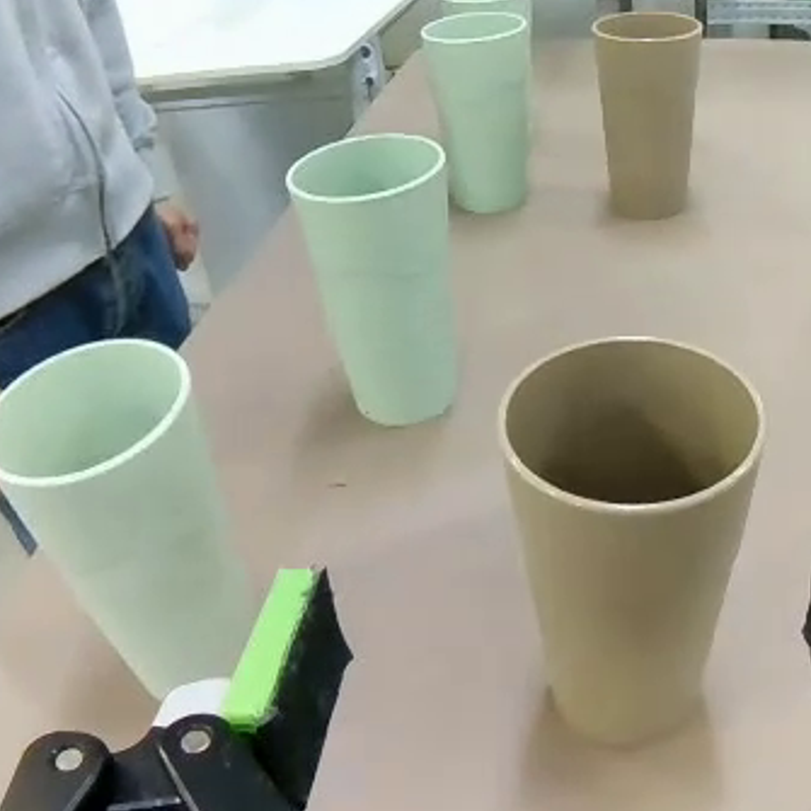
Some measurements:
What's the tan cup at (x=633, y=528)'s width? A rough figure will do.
It's about 7 cm across.
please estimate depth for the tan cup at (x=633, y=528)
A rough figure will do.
It's roughly 25 cm from the lens.
